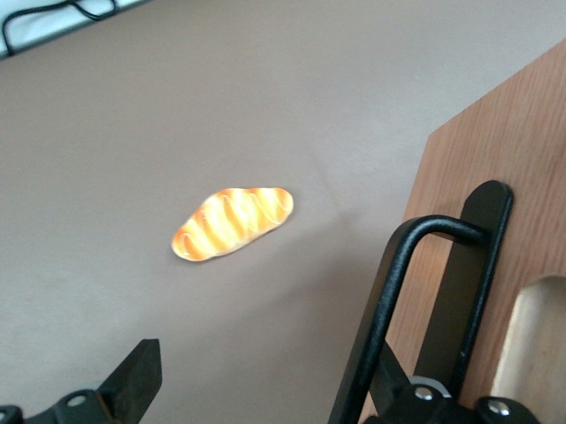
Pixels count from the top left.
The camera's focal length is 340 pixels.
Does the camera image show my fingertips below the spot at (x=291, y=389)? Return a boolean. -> False
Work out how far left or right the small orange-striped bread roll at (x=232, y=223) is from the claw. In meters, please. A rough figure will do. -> 0.04 to the left
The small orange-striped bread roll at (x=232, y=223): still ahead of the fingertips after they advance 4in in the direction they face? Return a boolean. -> True
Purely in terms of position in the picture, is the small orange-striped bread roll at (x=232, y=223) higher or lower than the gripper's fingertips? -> Higher
